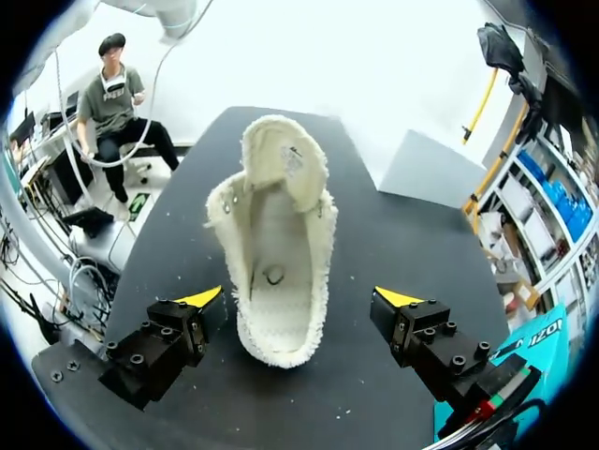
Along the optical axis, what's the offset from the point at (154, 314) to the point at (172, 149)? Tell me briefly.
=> 1.04 meters more distance.
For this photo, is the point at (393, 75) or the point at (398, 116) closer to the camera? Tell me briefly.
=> The point at (398, 116).
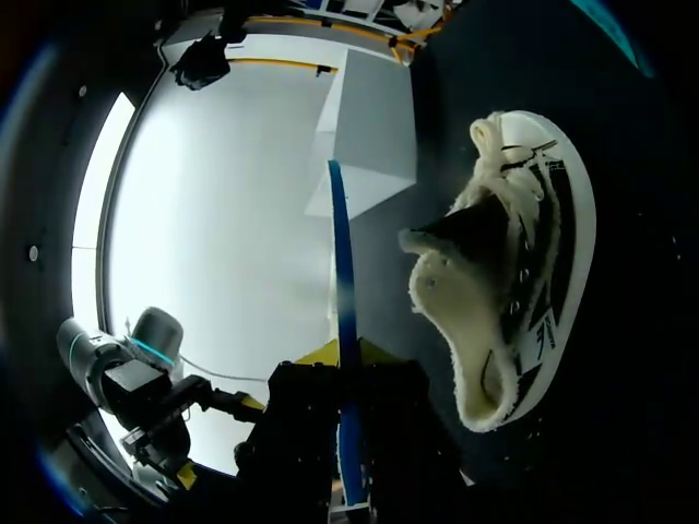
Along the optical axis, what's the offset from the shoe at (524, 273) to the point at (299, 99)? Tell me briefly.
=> 1.33 meters more distance.
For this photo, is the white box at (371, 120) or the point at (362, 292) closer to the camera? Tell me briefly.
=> The white box at (371, 120).
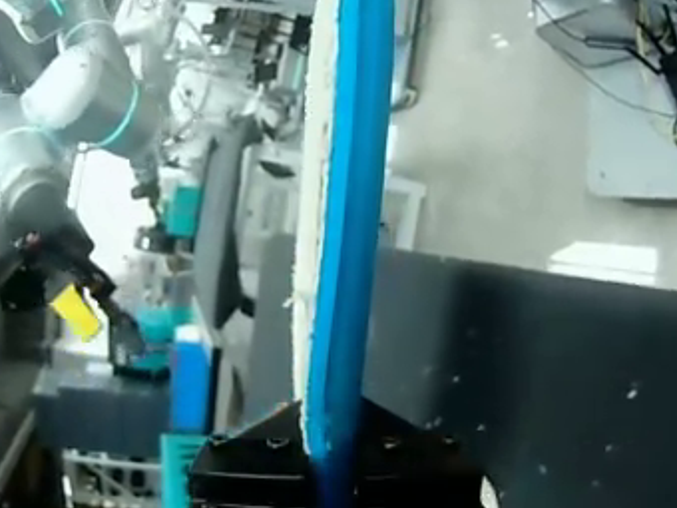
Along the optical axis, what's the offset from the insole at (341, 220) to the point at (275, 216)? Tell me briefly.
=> 1.37 meters more distance.
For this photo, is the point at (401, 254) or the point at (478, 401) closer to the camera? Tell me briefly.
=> The point at (478, 401).
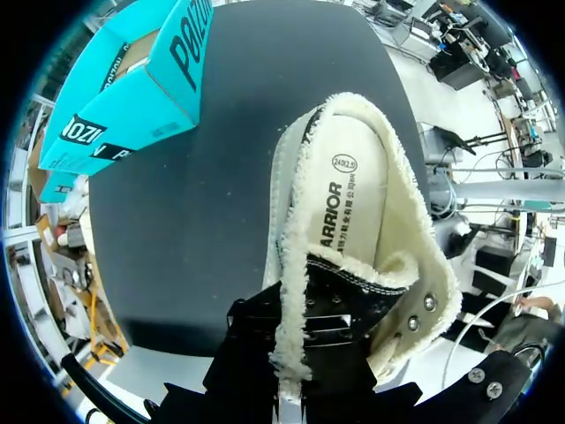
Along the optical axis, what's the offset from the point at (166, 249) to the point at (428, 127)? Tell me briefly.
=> 0.50 meters more distance.
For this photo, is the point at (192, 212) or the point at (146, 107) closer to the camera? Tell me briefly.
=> The point at (146, 107).
